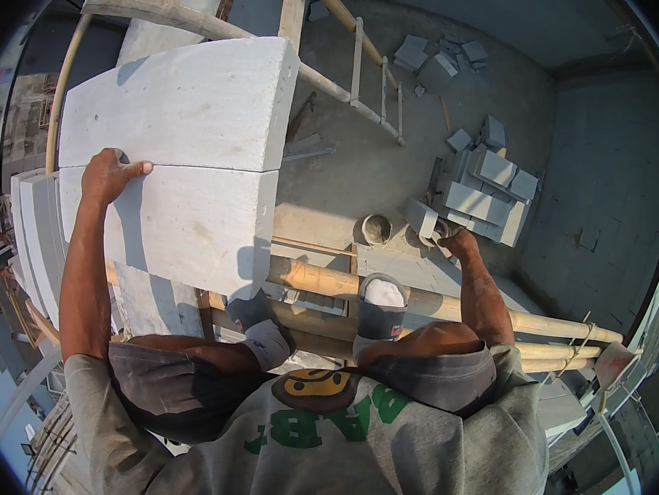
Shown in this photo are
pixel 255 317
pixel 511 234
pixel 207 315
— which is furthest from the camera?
pixel 511 234

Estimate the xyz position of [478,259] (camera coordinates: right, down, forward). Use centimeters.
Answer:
(28.8, 2.3, 42.9)

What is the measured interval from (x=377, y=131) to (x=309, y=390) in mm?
2253

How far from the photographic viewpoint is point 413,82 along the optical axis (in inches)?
75.97

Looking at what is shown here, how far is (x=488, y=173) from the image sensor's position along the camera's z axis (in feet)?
4.931

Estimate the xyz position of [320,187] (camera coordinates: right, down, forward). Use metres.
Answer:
(-0.088, -0.557, 2.326)

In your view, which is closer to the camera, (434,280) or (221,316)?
(221,316)

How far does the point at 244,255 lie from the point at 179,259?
0.126 meters

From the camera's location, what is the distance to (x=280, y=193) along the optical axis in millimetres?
2398

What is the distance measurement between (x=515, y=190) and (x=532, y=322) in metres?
1.498

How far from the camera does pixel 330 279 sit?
1.766 ft

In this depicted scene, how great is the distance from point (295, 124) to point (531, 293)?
290.2cm

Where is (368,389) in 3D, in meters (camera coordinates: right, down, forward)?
(0.036, 0.136, 0.214)

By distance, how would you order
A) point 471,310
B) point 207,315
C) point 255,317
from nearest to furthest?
point 471,310
point 255,317
point 207,315

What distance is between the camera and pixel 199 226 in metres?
0.344

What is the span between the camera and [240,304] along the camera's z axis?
0.525 metres

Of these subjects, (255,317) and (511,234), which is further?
(511,234)

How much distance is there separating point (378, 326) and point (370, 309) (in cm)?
4.1

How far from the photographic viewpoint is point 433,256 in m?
2.407

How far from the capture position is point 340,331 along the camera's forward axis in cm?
57.0

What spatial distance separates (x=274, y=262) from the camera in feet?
1.794

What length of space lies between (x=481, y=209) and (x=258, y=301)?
186.4 centimetres
